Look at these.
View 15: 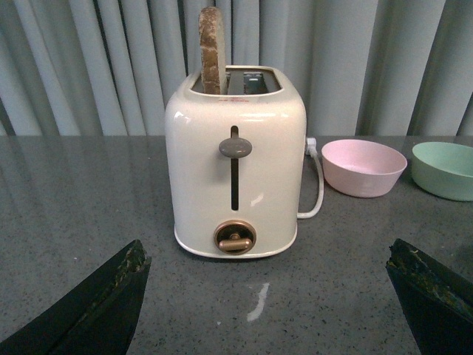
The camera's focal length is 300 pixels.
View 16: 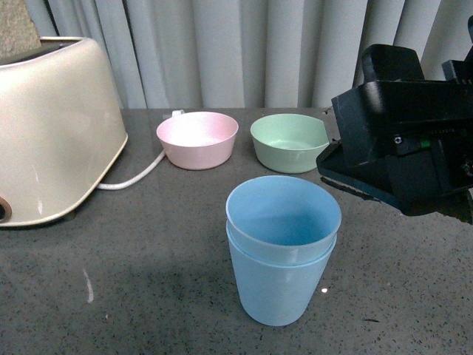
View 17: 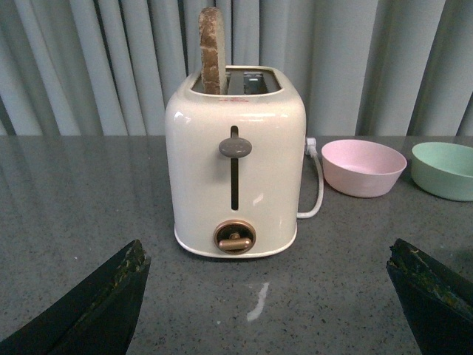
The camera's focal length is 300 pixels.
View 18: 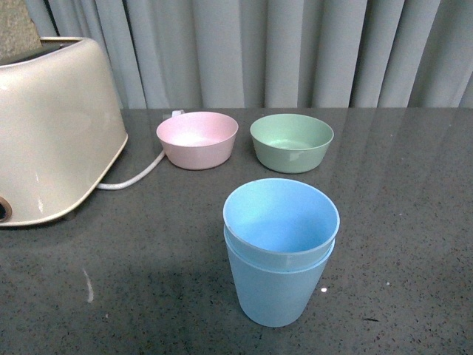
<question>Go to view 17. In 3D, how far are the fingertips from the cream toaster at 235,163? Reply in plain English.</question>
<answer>It measures 137 mm.</answer>
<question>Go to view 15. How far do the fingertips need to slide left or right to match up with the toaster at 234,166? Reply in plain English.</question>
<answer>10 mm to the left, roughly.</answer>
